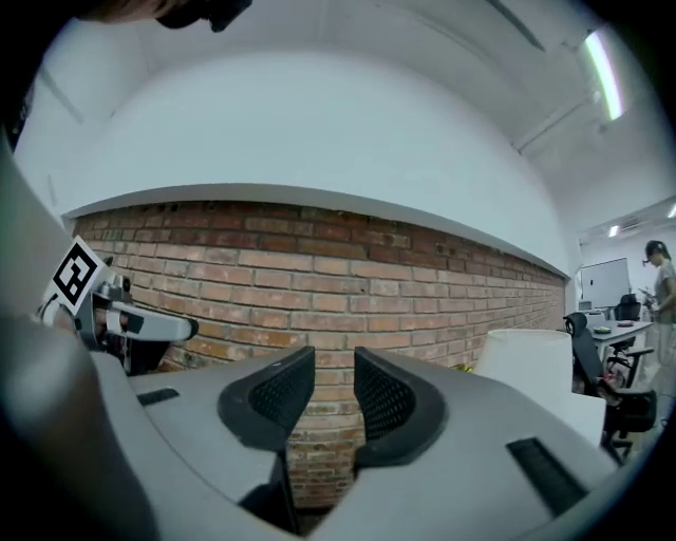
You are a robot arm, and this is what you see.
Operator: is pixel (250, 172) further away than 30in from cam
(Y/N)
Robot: N
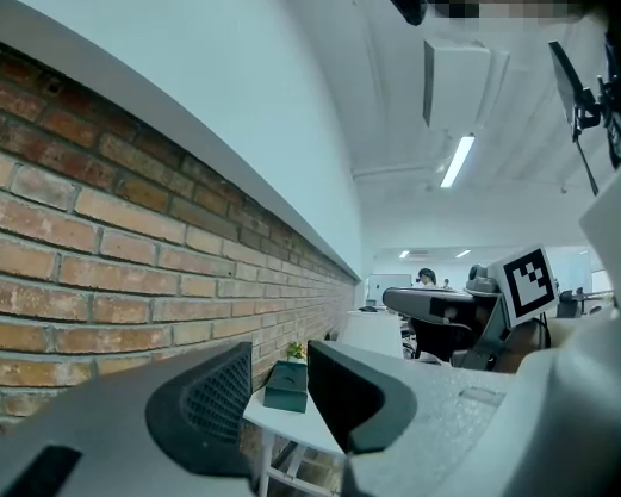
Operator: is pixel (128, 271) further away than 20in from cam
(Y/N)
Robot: N
